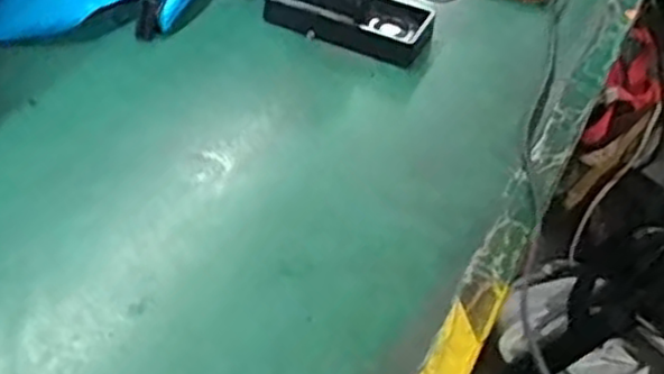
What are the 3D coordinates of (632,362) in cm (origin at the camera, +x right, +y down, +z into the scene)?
(33.8, 19.6, 93.1)

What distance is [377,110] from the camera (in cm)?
67.4

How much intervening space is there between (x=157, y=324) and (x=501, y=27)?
0.427 metres

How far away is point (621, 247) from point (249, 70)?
561mm

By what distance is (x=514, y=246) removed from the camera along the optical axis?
584 mm

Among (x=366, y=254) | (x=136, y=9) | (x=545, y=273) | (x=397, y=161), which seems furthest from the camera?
(x=545, y=273)

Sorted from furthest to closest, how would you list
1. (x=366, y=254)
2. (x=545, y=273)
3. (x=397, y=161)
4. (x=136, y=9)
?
(x=545, y=273) > (x=136, y=9) > (x=397, y=161) > (x=366, y=254)

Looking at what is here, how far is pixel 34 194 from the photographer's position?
58.2 cm

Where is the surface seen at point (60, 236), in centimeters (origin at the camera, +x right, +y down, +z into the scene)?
(-18.7, 3.4, 55.5)

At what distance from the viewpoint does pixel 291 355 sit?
1.657 feet

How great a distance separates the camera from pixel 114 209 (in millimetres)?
583

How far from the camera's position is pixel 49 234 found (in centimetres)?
55.7

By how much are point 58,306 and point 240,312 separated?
0.378 feet

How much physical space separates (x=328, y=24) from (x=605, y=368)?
52.8 centimetres

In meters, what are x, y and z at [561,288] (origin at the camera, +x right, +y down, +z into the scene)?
(0.286, 0.125, 1.026)

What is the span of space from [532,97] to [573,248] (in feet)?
1.350

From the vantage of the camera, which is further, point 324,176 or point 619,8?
point 619,8

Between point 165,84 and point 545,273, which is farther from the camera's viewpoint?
point 545,273

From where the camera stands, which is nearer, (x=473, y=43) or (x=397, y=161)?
(x=397, y=161)

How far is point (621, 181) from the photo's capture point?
1023 mm

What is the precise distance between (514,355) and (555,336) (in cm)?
5.6

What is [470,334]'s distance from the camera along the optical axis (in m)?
0.527

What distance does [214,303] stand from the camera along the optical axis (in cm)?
52.9
